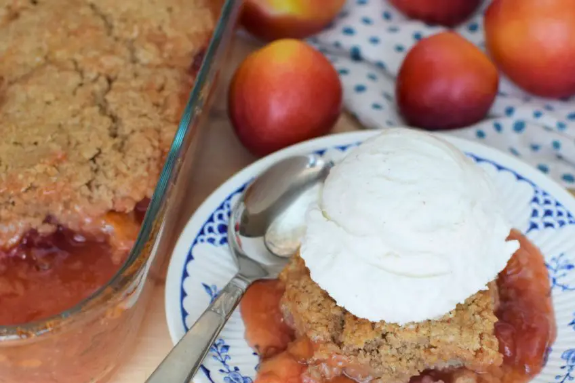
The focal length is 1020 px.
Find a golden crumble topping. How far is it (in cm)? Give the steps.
Pixel: (388, 340)
Endpoints: (286, 319), (500, 354)
Apparent span = √((500 − 286)² + (354 − 319)²) = 217 px
Real span ≈ 8.7 cm
Depth = focal length × real span ÷ apparent span = 1020 × 8.7 ÷ 217 = 40.9 cm
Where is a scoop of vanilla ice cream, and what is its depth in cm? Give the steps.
Pixel: (406, 229)
Endpoints: (300, 254), (500, 206)
Apparent span = √((500 − 300)² + (254 − 206)²) = 206 px
Real span ≈ 8.0 cm
Depth = focal length × real span ÷ apparent span = 1020 × 8.0 ÷ 206 = 39.6 cm
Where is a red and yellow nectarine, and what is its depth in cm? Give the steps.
Pixel: (284, 95)
Endpoints: (236, 133), (328, 61)
Apparent span = √((328 − 236)² + (133 − 61)²) = 117 px
Real span ≈ 5.6 cm
Depth = focal length × real span ÷ apparent span = 1020 × 5.6 ÷ 117 = 48.8 cm
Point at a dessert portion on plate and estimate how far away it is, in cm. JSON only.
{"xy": [403, 298], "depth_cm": 39.1}
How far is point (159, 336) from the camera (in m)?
0.444
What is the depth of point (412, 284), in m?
0.390
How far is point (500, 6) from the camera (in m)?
0.528
